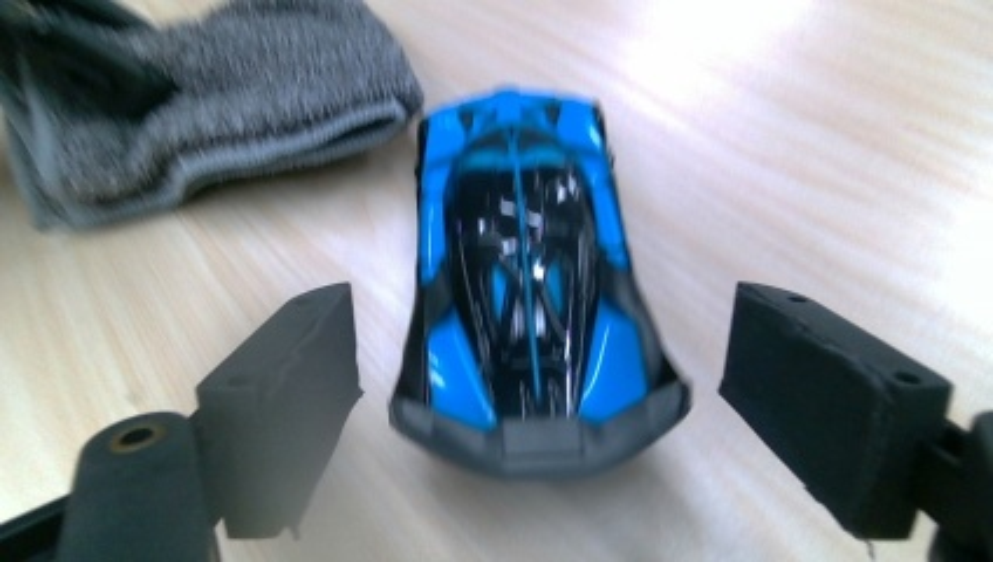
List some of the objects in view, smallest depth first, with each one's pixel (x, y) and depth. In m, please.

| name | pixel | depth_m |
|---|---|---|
| blue toy car | [532, 347] | 0.126 |
| black plastic object | [59, 43] | 0.170 |
| gray cloth | [265, 87] | 0.187 |

